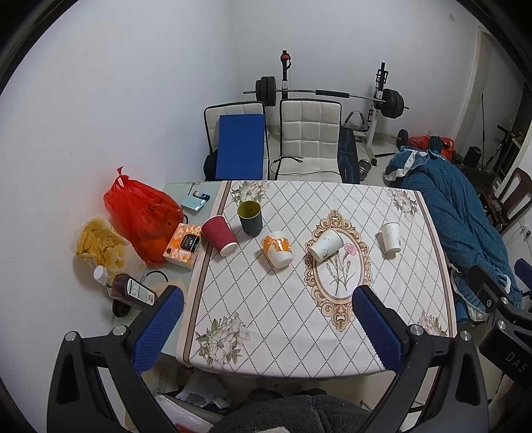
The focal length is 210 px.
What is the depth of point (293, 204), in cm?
73.5
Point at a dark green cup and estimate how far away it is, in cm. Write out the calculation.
Location: (250, 216)
Edges: (247, 201), (253, 236)
Size in the image = √((253 - 247)² + (236 - 201)²) = 36 px
Physical size ≈ 11.5 cm
Depth = focal length · physical size / size in the image = 210 · 11.5 / 36 = 67.1 cm
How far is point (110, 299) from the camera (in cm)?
50.8
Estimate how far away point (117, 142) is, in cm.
52.4
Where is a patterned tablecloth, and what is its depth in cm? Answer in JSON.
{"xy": [282, 299], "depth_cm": 54.5}
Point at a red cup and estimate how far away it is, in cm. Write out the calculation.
Location: (219, 235)
Edges: (209, 218), (229, 254)
Size in the image = √((229 - 209)² + (254 - 218)²) = 41 px
Physical size ≈ 12.8 cm
Depth = focal length · physical size / size in the image = 210 · 12.8 / 41 = 65.6 cm
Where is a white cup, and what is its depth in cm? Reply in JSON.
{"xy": [390, 239], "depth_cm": 56.6}
